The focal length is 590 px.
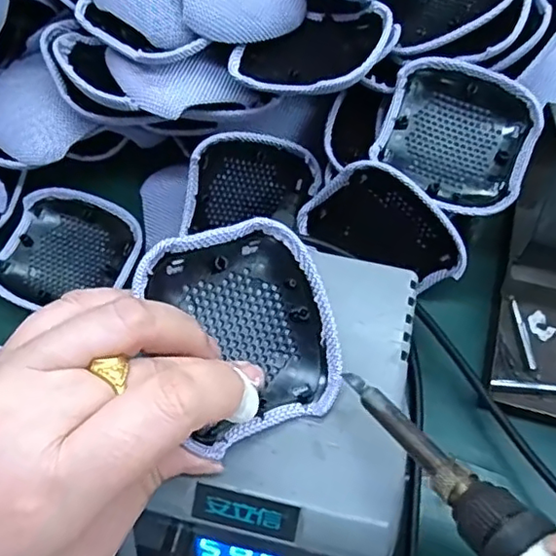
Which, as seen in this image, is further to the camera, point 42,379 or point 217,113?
point 217,113

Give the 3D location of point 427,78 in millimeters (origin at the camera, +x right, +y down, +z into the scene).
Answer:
(83, -110, 325)

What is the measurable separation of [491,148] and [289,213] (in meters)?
0.116

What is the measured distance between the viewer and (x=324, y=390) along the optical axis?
23.7 cm

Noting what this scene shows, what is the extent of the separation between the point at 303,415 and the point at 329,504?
3.5cm

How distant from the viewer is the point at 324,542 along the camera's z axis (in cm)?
22.0

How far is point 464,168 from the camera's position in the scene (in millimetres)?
327

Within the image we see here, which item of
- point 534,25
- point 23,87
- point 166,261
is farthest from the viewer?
point 23,87

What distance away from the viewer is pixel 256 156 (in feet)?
1.103

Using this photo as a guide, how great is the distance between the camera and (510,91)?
0.319 m

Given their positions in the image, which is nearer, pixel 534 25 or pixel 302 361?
pixel 302 361

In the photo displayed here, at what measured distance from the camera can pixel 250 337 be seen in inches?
9.41

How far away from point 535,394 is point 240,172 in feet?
0.673

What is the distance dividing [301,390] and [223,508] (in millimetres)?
54

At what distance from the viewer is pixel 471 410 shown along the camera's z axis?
0.333 meters

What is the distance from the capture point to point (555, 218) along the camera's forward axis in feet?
0.969

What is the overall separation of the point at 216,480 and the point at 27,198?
0.758 ft

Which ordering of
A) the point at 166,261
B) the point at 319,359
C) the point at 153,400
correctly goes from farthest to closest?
the point at 319,359 → the point at 166,261 → the point at 153,400

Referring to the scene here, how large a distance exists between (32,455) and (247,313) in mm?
106

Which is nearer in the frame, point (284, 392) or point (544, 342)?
point (284, 392)

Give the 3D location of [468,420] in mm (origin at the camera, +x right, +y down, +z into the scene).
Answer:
(107, 80, 331)

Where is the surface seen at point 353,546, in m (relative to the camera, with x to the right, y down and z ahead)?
(0.028, 0.100, 0.219)

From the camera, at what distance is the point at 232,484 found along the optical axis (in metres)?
0.221
